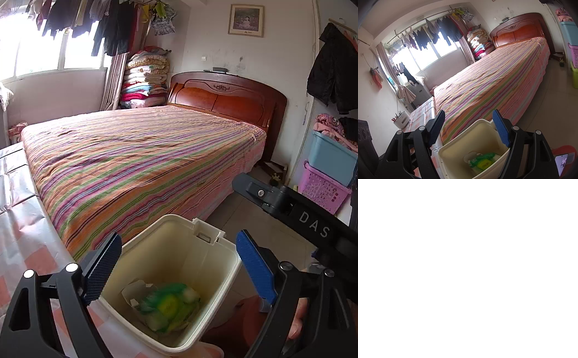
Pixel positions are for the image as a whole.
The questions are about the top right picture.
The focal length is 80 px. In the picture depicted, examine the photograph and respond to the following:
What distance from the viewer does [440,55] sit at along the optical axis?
2.63 m

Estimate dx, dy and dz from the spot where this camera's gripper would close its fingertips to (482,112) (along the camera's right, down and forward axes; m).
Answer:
(0.066, 0.071, 0.273)

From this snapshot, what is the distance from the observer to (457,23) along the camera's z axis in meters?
2.00

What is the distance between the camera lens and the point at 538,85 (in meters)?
0.64

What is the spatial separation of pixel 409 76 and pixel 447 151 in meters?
2.01

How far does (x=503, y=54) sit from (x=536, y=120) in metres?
0.95

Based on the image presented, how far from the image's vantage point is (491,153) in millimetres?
252

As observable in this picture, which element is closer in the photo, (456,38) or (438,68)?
(456,38)

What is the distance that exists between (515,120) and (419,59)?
2939 mm

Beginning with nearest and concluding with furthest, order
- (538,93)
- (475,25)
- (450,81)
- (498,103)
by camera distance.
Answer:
(498,103) → (538,93) → (450,81) → (475,25)

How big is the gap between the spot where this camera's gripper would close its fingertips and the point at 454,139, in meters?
0.19

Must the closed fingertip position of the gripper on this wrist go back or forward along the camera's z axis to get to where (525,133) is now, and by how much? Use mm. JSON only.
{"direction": "back", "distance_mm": 68}

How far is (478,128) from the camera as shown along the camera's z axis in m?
0.28

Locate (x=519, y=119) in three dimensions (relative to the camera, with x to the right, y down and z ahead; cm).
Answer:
(43.3, 25.2, 59.2)

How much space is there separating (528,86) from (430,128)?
2.307 ft

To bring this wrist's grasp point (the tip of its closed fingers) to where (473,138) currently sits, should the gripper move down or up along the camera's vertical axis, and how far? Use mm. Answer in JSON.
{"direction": "down", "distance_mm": 139}

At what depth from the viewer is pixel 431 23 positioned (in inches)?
61.91

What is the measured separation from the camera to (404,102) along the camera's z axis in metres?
1.56

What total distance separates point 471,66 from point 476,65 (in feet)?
0.54

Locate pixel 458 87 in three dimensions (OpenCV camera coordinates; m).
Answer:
(-0.090, -0.027, 0.756)

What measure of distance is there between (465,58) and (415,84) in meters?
1.90

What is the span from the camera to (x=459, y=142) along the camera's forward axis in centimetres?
25.6

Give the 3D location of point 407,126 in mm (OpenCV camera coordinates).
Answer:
(-594, 358, 611)

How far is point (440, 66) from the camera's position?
263.2cm

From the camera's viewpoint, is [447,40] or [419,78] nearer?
[419,78]

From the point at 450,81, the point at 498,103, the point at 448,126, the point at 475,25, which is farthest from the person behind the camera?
the point at 475,25
